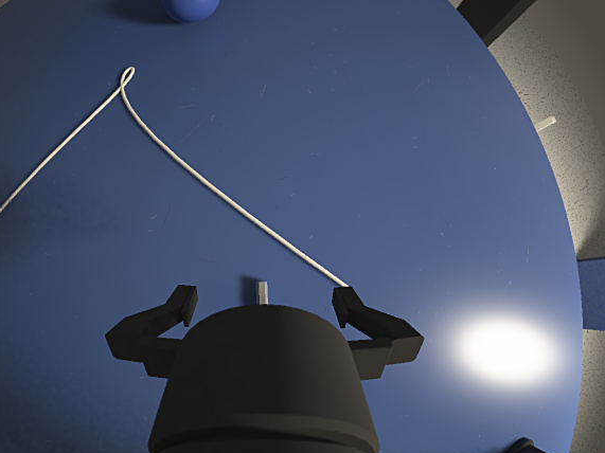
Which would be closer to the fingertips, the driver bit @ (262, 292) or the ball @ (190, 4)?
The driver bit.

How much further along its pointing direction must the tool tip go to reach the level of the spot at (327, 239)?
Approximately 10.8 centimeters.

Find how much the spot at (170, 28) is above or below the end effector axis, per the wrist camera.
Up 22.5 centimeters.

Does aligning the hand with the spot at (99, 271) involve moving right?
Nope.

